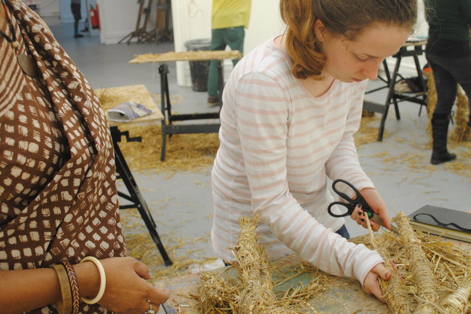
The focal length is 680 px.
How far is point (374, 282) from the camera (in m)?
1.125
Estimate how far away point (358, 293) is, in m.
1.146
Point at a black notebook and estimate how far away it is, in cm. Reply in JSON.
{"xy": [460, 225], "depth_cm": 132.0}
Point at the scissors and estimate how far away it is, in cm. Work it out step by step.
Position in the image: (352, 204)
Opposite edges: (332, 189), (398, 231)
Apparent size = sqrt((398 - 332)^2 + (231 - 189)^2) = 78 px
True size ≈ 15.4 cm
Distance = focal length * true size / apparent size = 680 * 15.4 / 78 = 134.3 cm
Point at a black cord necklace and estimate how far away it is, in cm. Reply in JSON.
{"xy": [11, 40], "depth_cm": 92.9}
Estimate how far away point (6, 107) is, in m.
0.883
